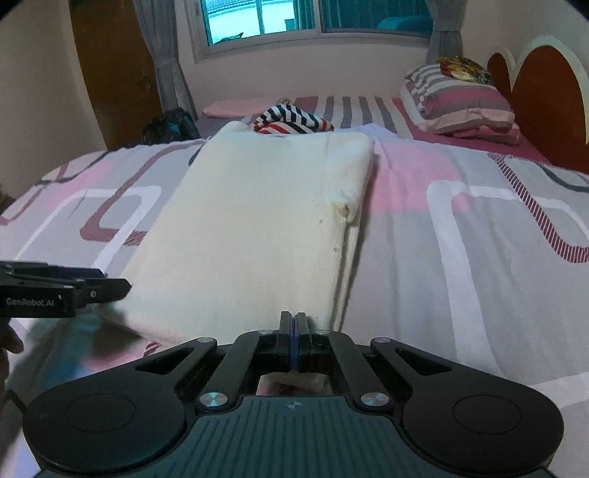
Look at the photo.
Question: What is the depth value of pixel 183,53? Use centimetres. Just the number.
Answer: 146.9

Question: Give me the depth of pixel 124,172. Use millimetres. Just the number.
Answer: 394

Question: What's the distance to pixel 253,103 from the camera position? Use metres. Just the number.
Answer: 1.559

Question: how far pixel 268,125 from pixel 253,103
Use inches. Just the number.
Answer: 36.9

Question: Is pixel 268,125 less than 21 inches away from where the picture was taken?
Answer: no

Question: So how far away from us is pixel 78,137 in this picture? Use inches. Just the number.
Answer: 70.1

